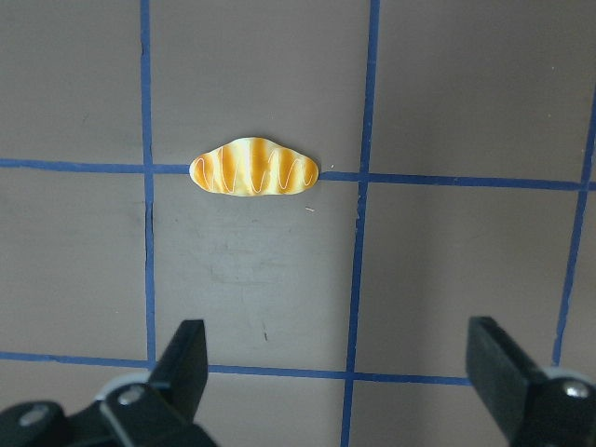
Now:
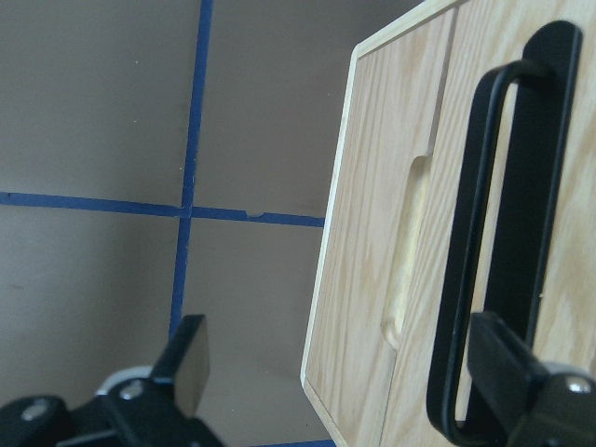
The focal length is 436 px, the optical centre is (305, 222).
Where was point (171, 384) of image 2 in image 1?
on the gripper
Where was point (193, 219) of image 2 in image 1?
[589, 192]
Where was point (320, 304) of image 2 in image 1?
out of view
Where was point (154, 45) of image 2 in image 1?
[567, 52]
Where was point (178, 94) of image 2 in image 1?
[583, 90]
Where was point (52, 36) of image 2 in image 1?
[492, 58]
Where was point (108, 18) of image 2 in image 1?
[533, 37]
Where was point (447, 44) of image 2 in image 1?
out of view
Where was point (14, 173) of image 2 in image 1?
[461, 163]
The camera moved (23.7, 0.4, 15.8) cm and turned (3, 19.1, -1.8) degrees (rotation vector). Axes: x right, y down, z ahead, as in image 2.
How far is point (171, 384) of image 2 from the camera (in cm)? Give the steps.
In image 1: it moves with the camera, so can't triangulate
Depth: about 10.9 cm
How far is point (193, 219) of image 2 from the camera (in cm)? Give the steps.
In image 1: (589, 192)
Lens distortion: small
Corrected for the turn = (589, 192) rotated by (-3, -19.1, 1.8) degrees = (414, 223)
Disparity in x = 414 - 193 = 221 px
Pixels from centre = 414 - 305 = 109 px
Depth = (focal length * move right - pixels from centre * move ahead) / disparity = (436 * 23.7 - 109 * 15.8) / 221 = (10333.2 - 1722.2) / 221 = 8611 / 221 = 39.0 cm
